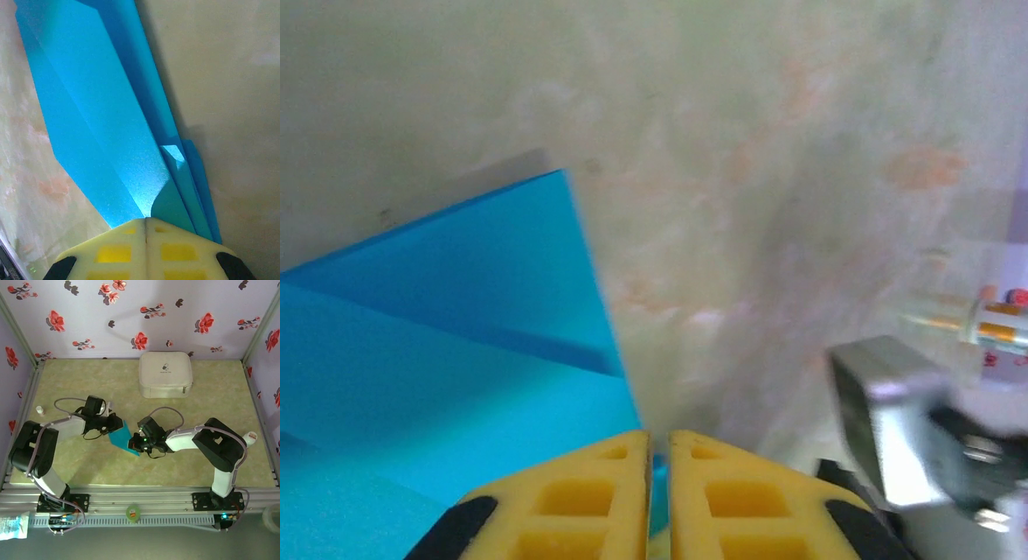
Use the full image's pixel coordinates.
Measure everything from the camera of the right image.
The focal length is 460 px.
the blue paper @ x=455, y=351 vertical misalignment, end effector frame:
1.0cm up
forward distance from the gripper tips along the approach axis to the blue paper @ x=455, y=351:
1.0cm
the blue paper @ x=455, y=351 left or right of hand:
Left
